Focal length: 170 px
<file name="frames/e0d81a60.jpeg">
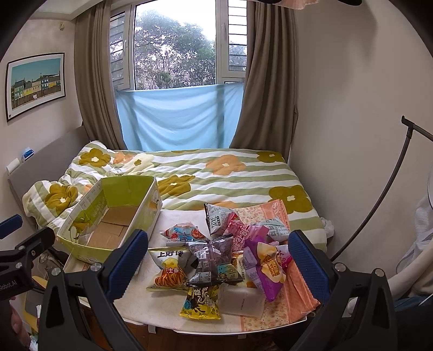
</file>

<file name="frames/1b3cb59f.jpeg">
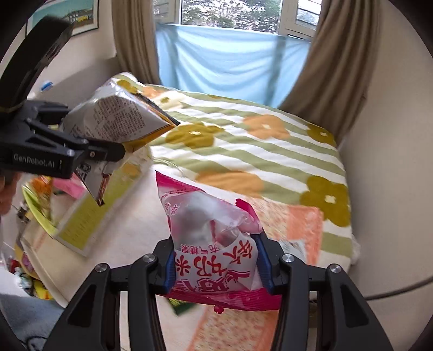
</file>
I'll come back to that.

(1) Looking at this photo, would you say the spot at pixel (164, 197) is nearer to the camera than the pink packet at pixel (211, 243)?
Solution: no
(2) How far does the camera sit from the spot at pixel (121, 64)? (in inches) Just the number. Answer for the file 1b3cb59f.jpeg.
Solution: 43.4
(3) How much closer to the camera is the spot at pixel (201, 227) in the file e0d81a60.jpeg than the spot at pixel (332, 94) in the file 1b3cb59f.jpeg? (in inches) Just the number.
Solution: 12.1
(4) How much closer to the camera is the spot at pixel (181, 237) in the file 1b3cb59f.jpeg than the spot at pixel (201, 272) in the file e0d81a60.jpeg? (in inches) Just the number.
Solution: 7.4
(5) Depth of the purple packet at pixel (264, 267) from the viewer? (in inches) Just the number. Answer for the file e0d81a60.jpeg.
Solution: 10.4
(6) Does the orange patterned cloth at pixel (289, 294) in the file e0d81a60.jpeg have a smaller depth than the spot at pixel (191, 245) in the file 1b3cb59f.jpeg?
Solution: no
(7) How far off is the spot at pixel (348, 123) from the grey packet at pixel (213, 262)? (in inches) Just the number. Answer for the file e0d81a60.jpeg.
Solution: 35.5
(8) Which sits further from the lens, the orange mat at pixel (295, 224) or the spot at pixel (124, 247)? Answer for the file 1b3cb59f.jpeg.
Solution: orange mat at pixel (295, 224)
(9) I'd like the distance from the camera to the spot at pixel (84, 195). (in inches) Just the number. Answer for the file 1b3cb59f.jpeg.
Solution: 8.0
